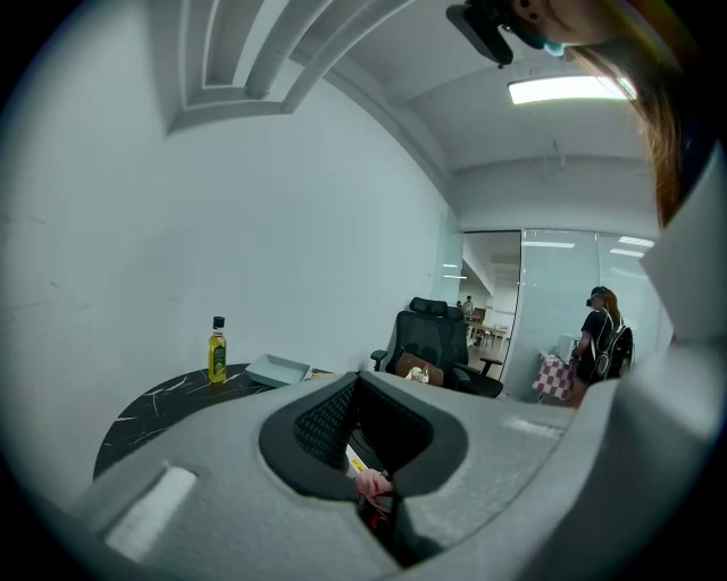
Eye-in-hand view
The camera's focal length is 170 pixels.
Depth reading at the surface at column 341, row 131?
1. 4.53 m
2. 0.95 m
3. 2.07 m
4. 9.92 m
2
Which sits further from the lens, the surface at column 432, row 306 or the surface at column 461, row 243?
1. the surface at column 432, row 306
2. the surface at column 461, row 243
2
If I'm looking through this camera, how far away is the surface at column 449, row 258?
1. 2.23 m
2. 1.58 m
1
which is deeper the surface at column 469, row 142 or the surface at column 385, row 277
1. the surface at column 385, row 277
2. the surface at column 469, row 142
2
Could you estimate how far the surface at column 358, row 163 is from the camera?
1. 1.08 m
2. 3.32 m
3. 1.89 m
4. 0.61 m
1
